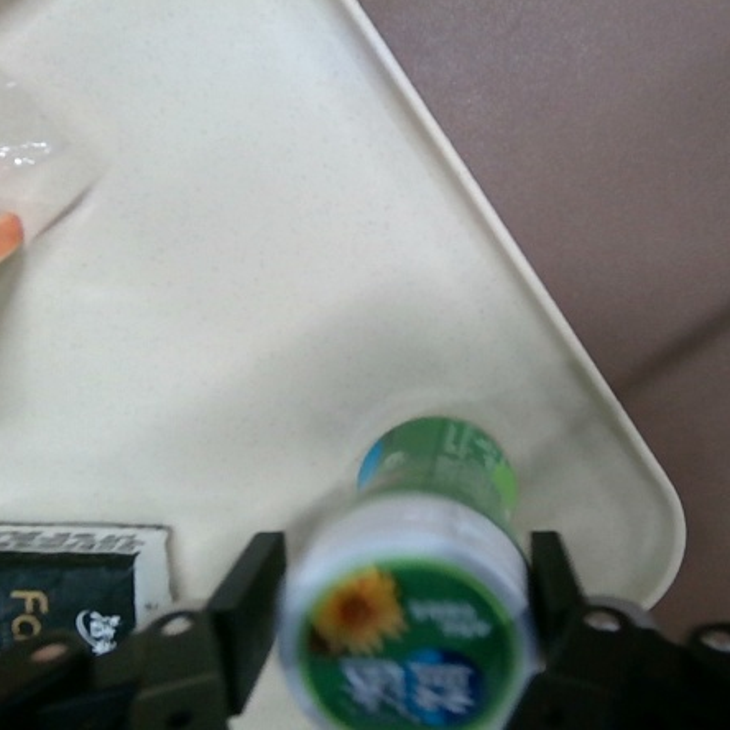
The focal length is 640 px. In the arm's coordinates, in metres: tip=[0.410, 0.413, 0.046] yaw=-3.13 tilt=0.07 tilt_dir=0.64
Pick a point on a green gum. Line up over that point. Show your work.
Green gum: pixel (410, 645)
Going straight down, the gripper lands at: (411, 554)
Error right in the image ≈ 0.004 m
Error up in the image ≈ -0.002 m
Image right, in the arm's axes = (cos(yaw), sin(yaw)) = (cos(-3.13), sin(-3.13)) = (-1.000, -0.012)
Image up, in the arm's axes = (-sin(yaw), cos(yaw)) = (0.012, -1.000)
Move = error right × image right + error up × image up = 0.004 × (-1.000, -0.012) + (-0.002) × (0.012, -1.000) = (-0.004, 0.002) m
Goal = tip + move = (0.410, 0.413) + (-0.004, 0.002) = (0.406, 0.415) m
Length of the move = √((-0.004)² + 0.002²) = 0.004 m
Lined up to begin with (within 0.02 m)? 0.004 < 0.02, so yes
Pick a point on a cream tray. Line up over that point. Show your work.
Cream tray: pixel (247, 237)
Going straight down, the gripper lands at: (411, 554)
Error right in the image ≈ -0.054 m
Error up in the image ≈ 0.078 m
Image right, in the arm's axes = (cos(yaw), sin(yaw)) = (cos(-3.13), sin(-3.13)) = (-1.000, -0.012)
Image up, in the arm's axes = (-sin(yaw), cos(yaw)) = (0.012, -1.000)
Move = error right × image right + error up × image up = -0.054 × (-1.000, -0.012) + 0.078 × (0.012, -1.000) = (0.055, -0.077) m
Goal = tip + move = (0.410, 0.413) + (0.055, -0.077) = (0.465, 0.336) m
Length of the move = √(0.055² + (-0.077)²) = 0.095 m
Lined up to begin with (within 0.02 m)? 0.095 ≥ 0.02, so no
